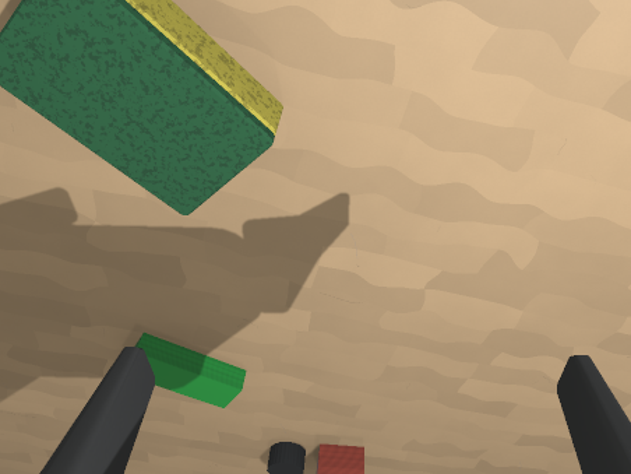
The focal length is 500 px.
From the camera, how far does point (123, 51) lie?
16.8 centimetres

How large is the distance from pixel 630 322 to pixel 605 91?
0.159 m

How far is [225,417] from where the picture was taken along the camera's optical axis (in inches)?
15.30

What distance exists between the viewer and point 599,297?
27.0cm

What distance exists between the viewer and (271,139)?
18.6 cm

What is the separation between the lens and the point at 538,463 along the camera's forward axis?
407mm

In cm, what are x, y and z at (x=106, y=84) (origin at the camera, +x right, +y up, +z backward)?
(-7.2, 5.3, -17.6)

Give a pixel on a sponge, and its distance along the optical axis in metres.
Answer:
(131, 76), 0.173 metres

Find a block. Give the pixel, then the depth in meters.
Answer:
[191, 372], 0.323 meters

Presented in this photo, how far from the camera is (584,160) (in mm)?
213

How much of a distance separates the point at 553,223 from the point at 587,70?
8.0 centimetres

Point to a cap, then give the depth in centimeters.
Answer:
[286, 460], 39.8 centimeters

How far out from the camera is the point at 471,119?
0.205 metres

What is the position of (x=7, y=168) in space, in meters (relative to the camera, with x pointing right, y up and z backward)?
(-0.144, 0.033, -0.245)

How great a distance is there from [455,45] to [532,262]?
0.129 metres

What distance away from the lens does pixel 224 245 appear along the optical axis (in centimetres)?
26.7
